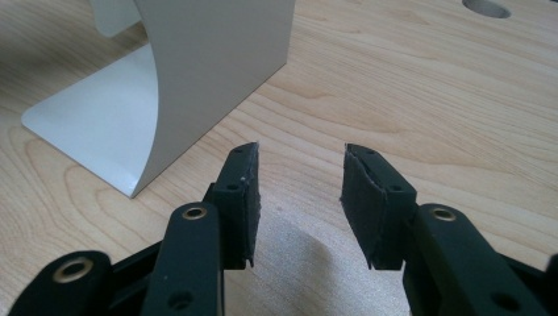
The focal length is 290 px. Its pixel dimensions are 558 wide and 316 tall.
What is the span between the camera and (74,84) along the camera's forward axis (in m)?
0.170

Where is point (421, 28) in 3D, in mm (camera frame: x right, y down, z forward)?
(131, -119, 260)

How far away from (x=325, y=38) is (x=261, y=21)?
9.9 cm

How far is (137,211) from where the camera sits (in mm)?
123

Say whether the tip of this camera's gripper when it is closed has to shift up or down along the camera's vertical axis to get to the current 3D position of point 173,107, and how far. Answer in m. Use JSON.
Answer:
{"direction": "up", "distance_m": 0.025}

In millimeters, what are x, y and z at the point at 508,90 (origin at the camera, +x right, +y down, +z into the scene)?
(169, -50, 209)

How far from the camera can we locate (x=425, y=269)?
0.212 feet

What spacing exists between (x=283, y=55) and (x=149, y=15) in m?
0.124

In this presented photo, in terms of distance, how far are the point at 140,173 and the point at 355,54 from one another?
17.4 cm

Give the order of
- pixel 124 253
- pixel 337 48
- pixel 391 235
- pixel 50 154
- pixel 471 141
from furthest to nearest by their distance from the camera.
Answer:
1. pixel 337 48
2. pixel 471 141
3. pixel 50 154
4. pixel 124 253
5. pixel 391 235

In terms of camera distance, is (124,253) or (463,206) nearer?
(124,253)

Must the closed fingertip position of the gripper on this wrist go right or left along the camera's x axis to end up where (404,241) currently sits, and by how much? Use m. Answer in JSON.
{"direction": "right", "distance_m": 0.024}

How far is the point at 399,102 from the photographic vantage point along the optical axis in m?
0.187

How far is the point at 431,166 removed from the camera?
0.505 feet

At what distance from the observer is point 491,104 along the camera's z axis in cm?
19.5

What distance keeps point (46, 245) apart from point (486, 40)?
0.344 meters

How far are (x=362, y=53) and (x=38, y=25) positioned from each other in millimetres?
240

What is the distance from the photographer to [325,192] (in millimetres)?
137

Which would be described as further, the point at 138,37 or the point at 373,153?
the point at 138,37

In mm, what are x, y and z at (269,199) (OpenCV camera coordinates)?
(-4, 19, 132)

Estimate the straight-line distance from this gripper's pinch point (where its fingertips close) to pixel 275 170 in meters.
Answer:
0.032

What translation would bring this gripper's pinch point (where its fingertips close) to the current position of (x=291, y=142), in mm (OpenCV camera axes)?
(-2, -15, 43)

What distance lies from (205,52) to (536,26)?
0.348 meters

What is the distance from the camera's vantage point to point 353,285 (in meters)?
0.111

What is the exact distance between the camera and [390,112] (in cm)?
17.9

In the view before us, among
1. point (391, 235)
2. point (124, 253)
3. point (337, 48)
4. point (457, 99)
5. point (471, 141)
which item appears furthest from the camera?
point (337, 48)

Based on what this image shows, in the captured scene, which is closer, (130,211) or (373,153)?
(373,153)
